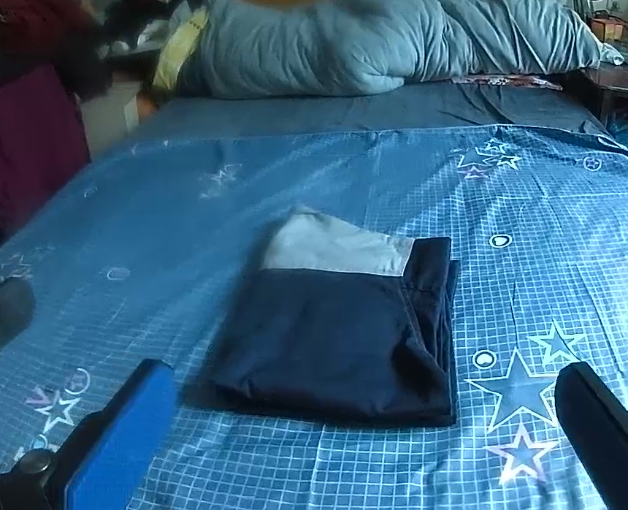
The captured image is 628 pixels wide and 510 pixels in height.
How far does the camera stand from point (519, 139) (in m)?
0.966

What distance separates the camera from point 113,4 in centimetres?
150.8

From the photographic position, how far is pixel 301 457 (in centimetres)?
41.7

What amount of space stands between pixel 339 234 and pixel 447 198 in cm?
24.5

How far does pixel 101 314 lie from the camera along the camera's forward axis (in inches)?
24.53

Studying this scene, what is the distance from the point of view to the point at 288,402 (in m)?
0.453

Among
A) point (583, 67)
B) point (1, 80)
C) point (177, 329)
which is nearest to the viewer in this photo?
point (177, 329)

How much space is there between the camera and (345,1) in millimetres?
1326

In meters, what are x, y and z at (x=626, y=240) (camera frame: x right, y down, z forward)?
(0.507, -0.020, 0.607)

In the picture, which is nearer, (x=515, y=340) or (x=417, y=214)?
(x=515, y=340)

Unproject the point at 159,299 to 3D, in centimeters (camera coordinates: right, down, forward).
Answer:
(-23.1, 6.7, 64.2)

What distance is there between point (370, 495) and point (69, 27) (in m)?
1.557

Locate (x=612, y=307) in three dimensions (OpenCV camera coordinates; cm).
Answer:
(39.7, 7.5, 50.6)

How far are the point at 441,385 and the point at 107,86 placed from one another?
1.493 m

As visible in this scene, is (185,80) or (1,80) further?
(185,80)

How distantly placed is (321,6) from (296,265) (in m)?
1.144

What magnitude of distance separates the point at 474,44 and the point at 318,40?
0.495 metres

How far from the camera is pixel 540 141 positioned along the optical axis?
950 millimetres

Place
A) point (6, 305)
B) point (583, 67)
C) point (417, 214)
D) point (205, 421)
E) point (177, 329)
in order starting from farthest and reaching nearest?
point (583, 67) → point (417, 214) → point (177, 329) → point (205, 421) → point (6, 305)

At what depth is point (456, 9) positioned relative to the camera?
1248 mm

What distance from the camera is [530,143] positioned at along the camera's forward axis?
94.5cm

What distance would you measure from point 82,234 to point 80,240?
24 mm

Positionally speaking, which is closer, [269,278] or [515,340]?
[515,340]
